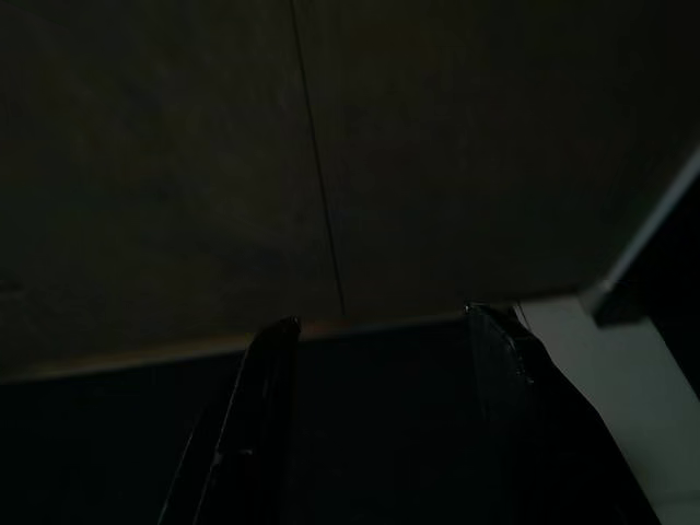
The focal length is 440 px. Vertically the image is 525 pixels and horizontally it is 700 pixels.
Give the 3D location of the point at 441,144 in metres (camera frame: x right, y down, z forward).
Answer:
(0.112, -0.135, 0.556)

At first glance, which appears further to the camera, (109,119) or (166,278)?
(166,278)

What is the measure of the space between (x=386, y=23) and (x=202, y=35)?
0.176m

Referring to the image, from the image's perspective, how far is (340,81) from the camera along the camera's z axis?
1.540 ft

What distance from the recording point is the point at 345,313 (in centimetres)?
82.4

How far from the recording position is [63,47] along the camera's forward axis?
39.9 cm

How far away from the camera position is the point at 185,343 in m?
0.819

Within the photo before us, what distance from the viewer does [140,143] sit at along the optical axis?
1.590 ft

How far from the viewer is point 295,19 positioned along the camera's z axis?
1.361ft

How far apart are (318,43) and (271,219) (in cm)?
24.6

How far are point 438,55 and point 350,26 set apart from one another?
10.0 cm

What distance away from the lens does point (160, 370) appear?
88.7 cm

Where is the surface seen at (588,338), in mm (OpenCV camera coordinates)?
(487, 179, 902)

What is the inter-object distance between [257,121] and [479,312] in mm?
438

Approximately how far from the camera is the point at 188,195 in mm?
549

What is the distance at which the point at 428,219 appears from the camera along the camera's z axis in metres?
0.656

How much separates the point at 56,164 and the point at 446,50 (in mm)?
445

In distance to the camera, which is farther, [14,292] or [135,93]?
[14,292]

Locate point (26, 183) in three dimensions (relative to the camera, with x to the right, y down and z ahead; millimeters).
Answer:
(-371, -77, 499)

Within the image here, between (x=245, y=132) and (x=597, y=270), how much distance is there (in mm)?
716
